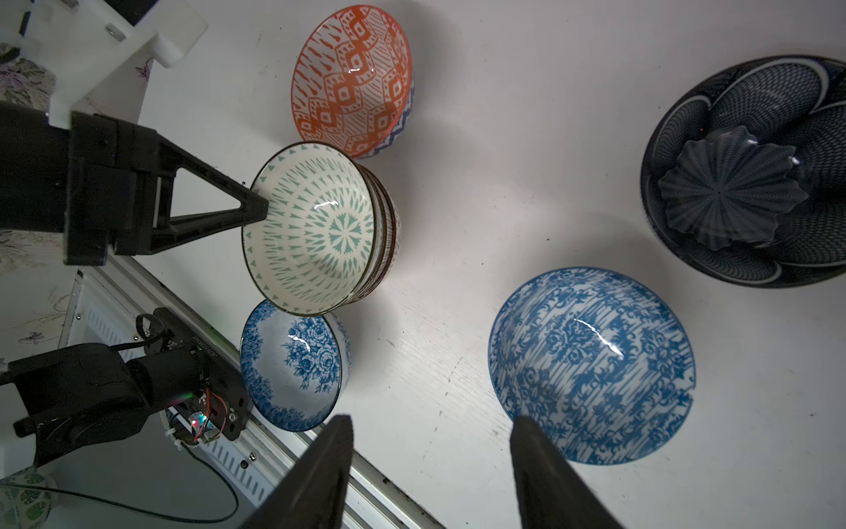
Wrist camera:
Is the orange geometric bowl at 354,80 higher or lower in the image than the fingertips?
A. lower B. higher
B
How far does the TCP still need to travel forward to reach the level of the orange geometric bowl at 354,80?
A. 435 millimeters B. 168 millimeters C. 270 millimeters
C
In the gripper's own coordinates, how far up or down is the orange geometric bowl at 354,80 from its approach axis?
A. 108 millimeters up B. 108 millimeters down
A
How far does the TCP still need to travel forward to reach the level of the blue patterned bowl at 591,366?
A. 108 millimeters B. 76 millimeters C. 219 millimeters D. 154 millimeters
A
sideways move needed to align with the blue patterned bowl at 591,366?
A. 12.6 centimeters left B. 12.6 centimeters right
B
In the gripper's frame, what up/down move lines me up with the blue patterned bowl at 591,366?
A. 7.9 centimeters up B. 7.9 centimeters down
B
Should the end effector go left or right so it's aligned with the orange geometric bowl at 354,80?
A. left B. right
A
